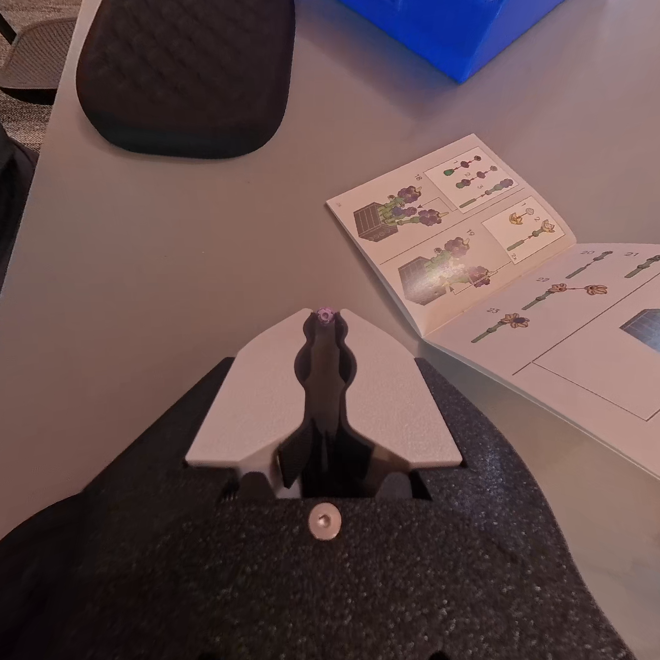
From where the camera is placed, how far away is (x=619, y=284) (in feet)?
0.41

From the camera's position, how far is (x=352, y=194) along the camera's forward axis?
0.17 metres

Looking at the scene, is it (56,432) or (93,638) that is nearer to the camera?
(93,638)

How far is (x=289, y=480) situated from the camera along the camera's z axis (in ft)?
0.25

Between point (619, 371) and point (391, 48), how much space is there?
0.871 ft

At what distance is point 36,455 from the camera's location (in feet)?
0.41

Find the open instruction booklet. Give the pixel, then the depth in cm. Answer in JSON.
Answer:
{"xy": [464, 250], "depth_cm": 16.3}

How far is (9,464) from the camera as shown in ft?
0.41

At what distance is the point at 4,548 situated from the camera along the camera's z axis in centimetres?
10.7

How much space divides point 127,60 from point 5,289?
155 mm

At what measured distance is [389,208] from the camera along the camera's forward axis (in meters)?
0.17

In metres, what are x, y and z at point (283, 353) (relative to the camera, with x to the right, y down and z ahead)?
(-0.016, 0.008, 0.097)

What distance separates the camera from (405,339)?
150mm

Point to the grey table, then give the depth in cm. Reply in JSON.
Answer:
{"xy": [178, 250], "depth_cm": 15.7}

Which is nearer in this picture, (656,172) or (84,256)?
(84,256)

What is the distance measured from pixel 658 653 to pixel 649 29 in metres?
0.43

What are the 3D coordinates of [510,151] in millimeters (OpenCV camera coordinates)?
(125, -123, 191)

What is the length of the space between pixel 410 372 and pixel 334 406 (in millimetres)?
59

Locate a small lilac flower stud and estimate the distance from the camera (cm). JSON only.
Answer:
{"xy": [325, 316], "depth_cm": 14.8}

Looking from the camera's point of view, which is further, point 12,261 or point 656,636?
point 12,261
